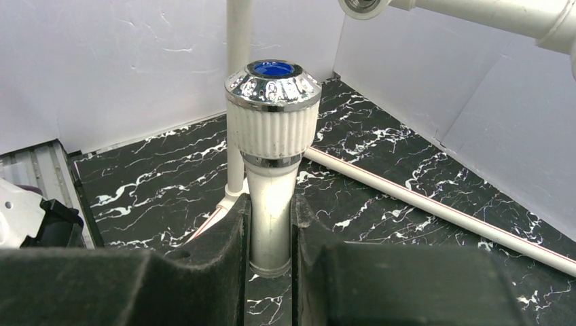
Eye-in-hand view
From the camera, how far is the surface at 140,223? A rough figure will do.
47 cm
